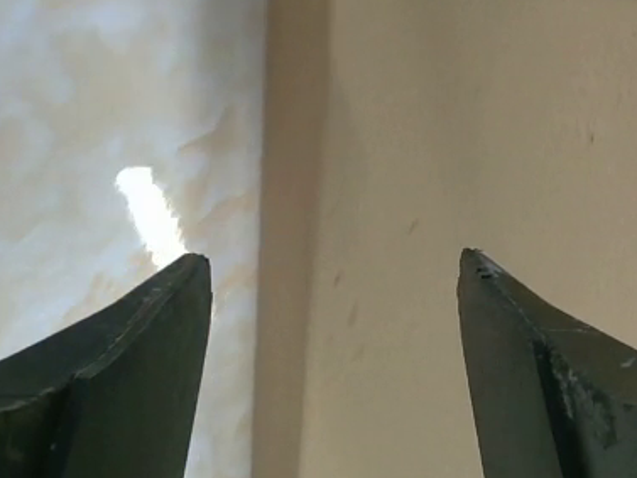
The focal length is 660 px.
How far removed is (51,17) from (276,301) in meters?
0.130

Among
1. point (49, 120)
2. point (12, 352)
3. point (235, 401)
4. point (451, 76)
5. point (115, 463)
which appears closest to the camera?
point (115, 463)

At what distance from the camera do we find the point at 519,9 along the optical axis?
0.665 ft

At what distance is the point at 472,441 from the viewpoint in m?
0.261

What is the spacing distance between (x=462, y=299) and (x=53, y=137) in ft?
0.517

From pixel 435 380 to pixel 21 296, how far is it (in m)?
0.154

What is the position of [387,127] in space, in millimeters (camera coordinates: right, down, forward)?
(22, -35, 203)

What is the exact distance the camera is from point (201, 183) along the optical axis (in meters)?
0.252

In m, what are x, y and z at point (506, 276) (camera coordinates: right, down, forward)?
(0.036, 0.007, 0.127)

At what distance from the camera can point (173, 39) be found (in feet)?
0.754

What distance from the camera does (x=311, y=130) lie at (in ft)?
0.682

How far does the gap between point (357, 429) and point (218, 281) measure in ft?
0.261

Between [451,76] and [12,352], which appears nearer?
[451,76]

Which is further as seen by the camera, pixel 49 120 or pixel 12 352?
pixel 12 352

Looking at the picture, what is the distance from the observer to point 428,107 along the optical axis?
8.07 inches

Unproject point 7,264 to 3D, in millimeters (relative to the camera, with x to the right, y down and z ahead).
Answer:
(-112, 9, 239)

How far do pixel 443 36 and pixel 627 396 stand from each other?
0.490ft

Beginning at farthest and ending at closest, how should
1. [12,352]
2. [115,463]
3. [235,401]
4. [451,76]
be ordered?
1. [235,401]
2. [12,352]
3. [451,76]
4. [115,463]

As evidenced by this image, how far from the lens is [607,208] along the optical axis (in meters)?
0.243

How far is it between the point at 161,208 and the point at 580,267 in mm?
160

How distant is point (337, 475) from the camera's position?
244 millimetres

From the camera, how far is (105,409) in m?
0.085

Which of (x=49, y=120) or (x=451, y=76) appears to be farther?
(x=49, y=120)
